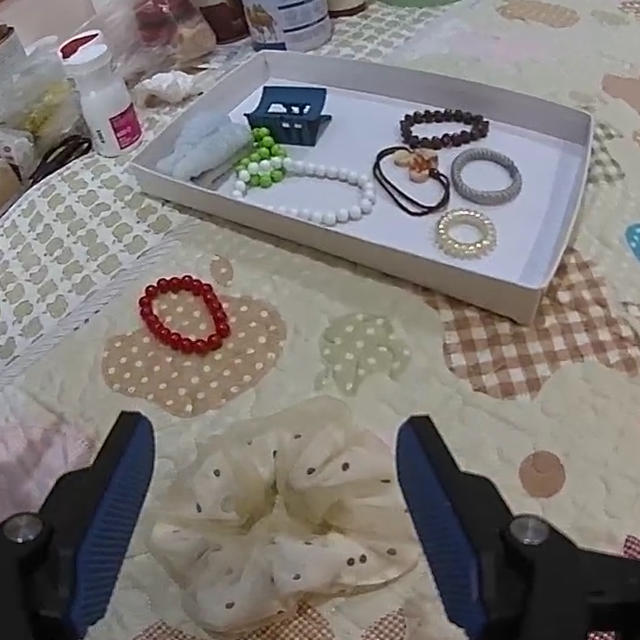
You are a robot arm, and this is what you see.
| width of the small dark blue box in scene (cm) | 7.1 |
| which farther the cream dotted fabric scrunchie or the small dark blue box | small dark blue box |
| estimated depth of the shallow white cardboard tray (cm) | 28.6 |
